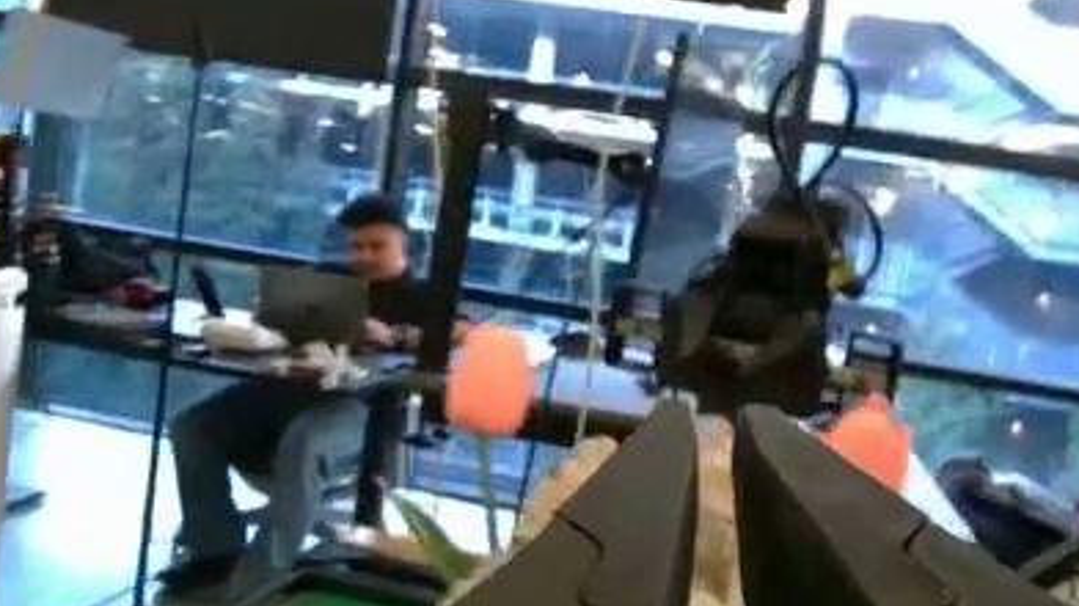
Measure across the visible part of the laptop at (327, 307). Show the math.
Real size ≈ 30.0 cm
Edges: (260, 307), (367, 307)
Apparent size = 367 − 260 = 107 px
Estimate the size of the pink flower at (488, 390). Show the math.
Real size ≈ 4.4 cm
Edges: (478, 434), (505, 327)
Apparent size = √((505 − 478)² + (434 − 327)²) = 110 px
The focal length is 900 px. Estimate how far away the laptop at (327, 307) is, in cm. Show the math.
Depth = focal length × real size / apparent size = 900 × 30.0 / 107 = 252.3 cm
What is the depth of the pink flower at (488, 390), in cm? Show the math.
Depth = focal length × real size / apparent size = 900 × 4.4 / 110 = 36.0 cm
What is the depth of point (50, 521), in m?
2.920
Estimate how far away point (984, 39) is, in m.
3.420
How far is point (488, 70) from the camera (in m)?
3.496
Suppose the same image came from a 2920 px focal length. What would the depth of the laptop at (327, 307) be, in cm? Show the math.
Depth = focal length × real size / apparent size = 2920 × 30.0 / 107 = 818.7 cm
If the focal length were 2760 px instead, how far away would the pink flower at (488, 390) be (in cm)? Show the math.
Depth = focal length × real size / apparent size = 2760 × 4.4 / 110 = 110.4 cm
